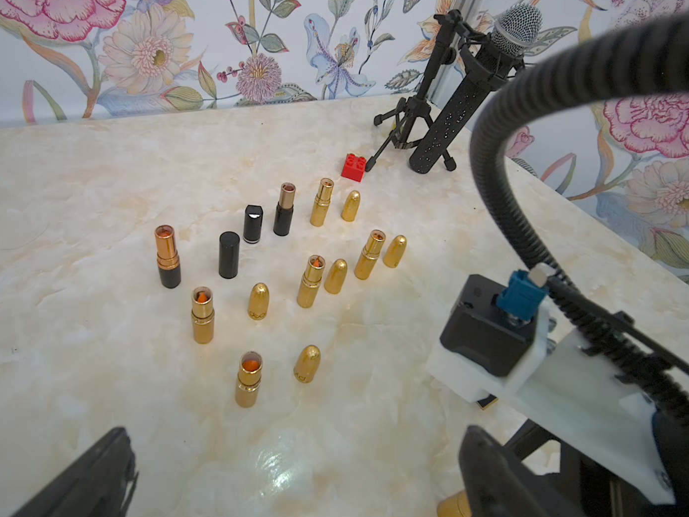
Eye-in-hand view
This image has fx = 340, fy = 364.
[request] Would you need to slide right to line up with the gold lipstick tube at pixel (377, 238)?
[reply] yes
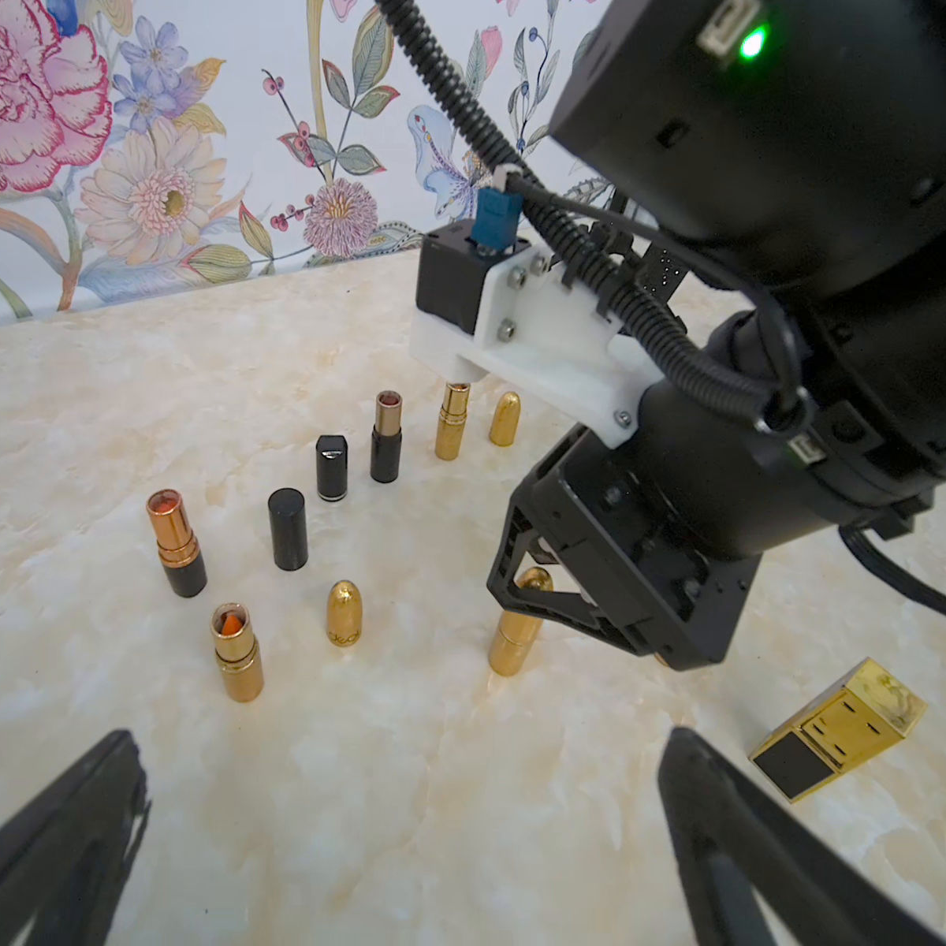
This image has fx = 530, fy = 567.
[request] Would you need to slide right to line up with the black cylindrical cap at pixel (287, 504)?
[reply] no
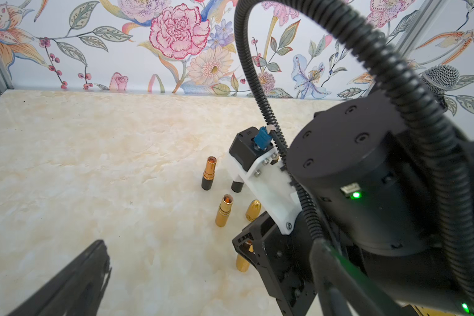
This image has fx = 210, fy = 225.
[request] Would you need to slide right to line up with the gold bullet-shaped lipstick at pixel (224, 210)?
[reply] yes
